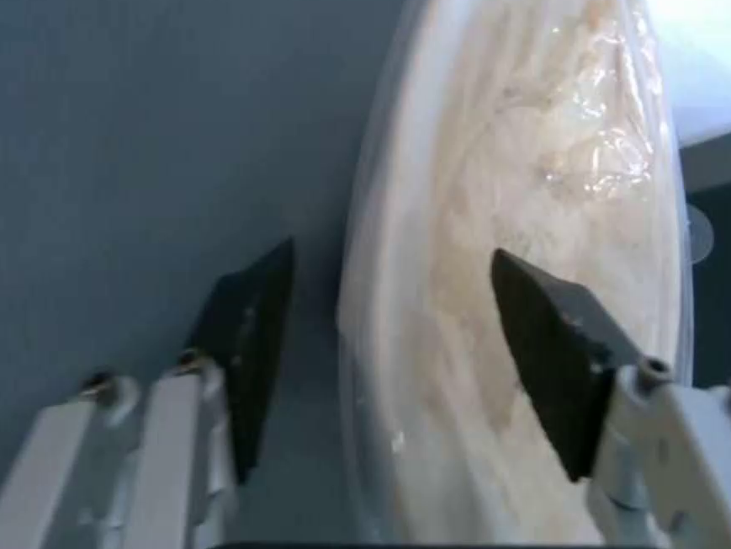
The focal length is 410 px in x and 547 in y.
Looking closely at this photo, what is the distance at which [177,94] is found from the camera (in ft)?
0.360

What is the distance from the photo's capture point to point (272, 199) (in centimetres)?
12.5

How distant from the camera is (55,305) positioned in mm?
88

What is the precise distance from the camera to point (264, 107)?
127mm

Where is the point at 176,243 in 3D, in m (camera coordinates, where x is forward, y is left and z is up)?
(0.106, 0.049, 0.006)

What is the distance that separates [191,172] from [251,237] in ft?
0.069

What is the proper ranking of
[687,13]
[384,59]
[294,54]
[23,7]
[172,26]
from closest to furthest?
[23,7] → [172,26] → [294,54] → [384,59] → [687,13]

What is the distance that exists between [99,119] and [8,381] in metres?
0.047

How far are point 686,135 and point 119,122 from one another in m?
0.475

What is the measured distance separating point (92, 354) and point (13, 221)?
0.085 feet

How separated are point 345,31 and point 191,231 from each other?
8.2 centimetres

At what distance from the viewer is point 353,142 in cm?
14.9

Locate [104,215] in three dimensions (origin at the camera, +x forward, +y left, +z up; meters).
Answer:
(0.096, 0.062, 0.010)

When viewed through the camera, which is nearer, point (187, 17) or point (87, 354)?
point (87, 354)

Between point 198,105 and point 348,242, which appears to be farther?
point 348,242

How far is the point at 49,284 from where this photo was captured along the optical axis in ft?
0.288

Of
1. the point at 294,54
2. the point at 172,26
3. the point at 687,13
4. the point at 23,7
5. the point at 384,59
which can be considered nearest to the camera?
the point at 23,7

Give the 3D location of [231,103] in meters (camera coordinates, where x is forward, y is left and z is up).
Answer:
(0.120, 0.039, 0.037)

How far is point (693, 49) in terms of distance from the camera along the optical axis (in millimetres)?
373

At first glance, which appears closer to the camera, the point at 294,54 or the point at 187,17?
the point at 187,17

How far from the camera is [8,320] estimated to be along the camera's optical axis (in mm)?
83

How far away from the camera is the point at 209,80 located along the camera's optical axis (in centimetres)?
11.6
